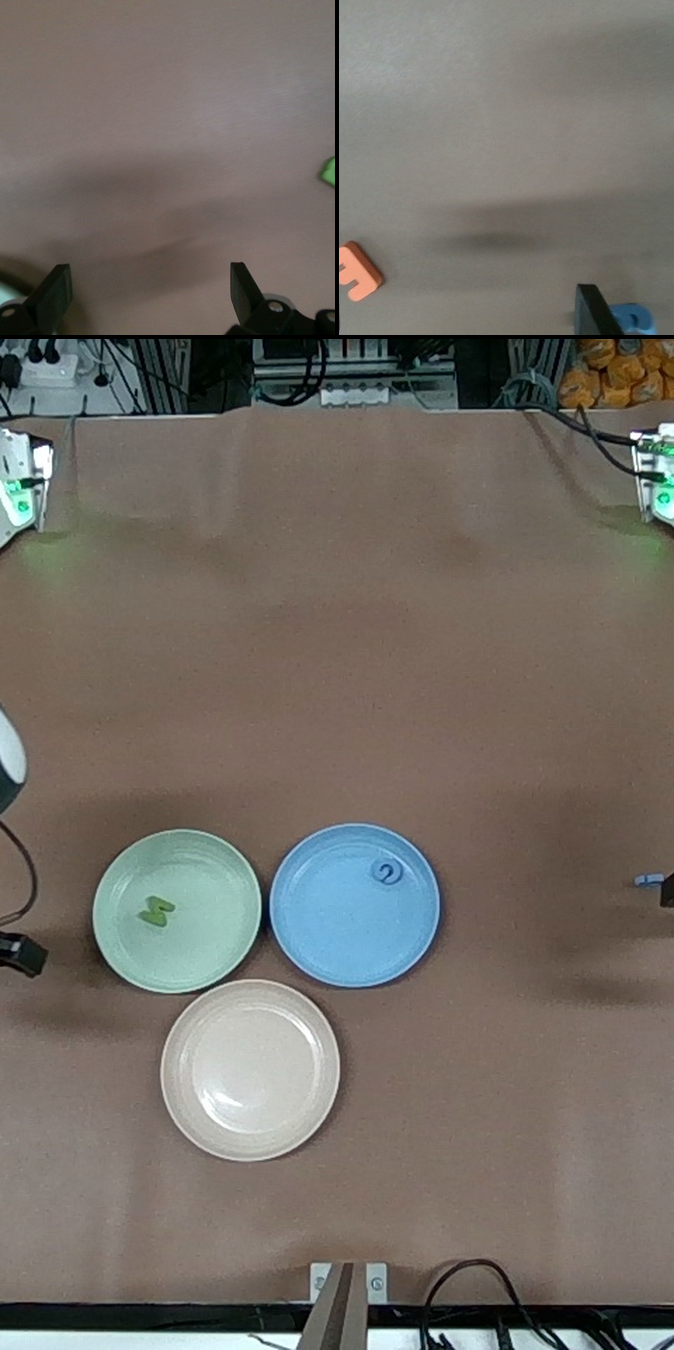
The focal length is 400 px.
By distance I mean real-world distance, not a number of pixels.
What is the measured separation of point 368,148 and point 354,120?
0.67 inches

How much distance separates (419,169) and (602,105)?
0.100 m

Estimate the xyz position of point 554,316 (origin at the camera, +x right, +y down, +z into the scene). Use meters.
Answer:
(0.027, 0.083, 0.229)

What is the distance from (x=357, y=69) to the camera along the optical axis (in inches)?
8.04

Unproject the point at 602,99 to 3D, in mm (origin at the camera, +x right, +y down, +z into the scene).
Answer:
(46, -33, 196)

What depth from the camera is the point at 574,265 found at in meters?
0.220

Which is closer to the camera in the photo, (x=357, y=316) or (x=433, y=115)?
(x=433, y=115)

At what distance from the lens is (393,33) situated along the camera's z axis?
198 millimetres

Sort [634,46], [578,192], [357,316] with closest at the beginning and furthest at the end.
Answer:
1. [634,46]
2. [578,192]
3. [357,316]

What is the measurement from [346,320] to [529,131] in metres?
0.163

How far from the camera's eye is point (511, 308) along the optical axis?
23.0 cm

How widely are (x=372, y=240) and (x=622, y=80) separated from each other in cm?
16.0

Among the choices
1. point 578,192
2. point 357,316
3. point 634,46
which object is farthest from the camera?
point 357,316

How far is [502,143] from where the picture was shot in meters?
0.206

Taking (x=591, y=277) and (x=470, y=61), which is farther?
(x=591, y=277)

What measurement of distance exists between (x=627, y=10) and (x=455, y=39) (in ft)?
0.268

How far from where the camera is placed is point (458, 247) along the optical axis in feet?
0.736

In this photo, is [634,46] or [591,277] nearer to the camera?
[634,46]

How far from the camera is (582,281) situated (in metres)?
0.221

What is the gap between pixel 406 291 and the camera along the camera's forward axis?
9.26 inches

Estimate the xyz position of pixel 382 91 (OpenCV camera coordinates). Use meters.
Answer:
(-0.065, -0.040, 0.206)

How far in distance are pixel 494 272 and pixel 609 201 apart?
7.4 centimetres

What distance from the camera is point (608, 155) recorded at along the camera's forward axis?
0.665ft
